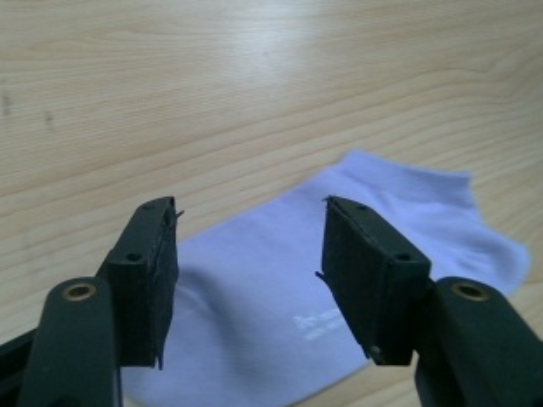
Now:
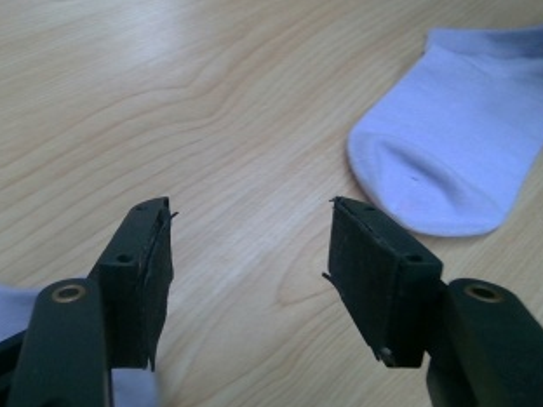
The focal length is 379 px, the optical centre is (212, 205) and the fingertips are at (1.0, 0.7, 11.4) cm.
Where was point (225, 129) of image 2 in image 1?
[521, 109]
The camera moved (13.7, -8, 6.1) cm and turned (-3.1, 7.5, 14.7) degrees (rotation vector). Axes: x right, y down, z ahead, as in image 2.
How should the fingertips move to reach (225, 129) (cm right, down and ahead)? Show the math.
In image 1: (521, 109)
Lens distortion: small
Without the rotation = (521, 109) rotated by (3.1, -7.5, -14.7) degrees = (418, 32)
Disparity in x = 418 − 225 = 193 px
Pixels from centre = 418 − 212 = 206 px
Depth = (focal length × move right − pixels from centre × move ahead) / disparity = (379 × 13.7 − 206 × 6.1) / 193 = (5192.3 − 1256.6) / 193 = 3935.7 / 193 = 20.4 cm
Right of the camera = (x − centre x) × depth / focal length = (225 − 212) × 20.4 / 379 = 0.7 cm
Down from the camera = (y − centre y) × depth / focal length = (129 − 205) × 20.4 / 379 = -4.1 cm
Offset = (right, down, depth) − fingertips = (0.7, -4.1, 20.4) − (1.0, 0.7, 11.4) = (-0.3, -4.8, 9.0) cm
Would closing now pinch that exact spot? no
